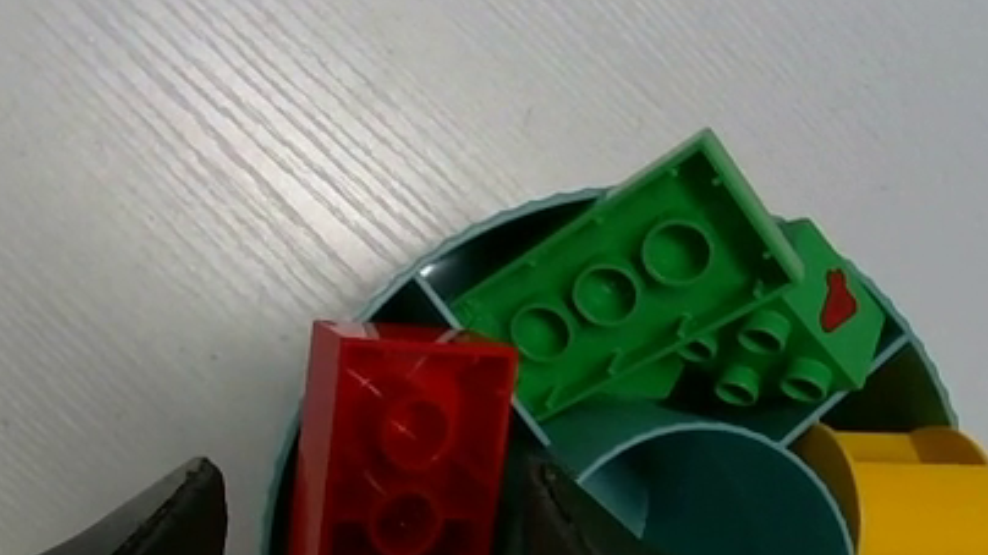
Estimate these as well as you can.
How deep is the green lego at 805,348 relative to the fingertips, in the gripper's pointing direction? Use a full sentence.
The axial distance from the jaws to the green lego at 805,348 is 4.0 cm.

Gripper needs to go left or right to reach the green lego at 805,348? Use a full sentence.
The side of the gripper that the green lego at 805,348 is on is the right.

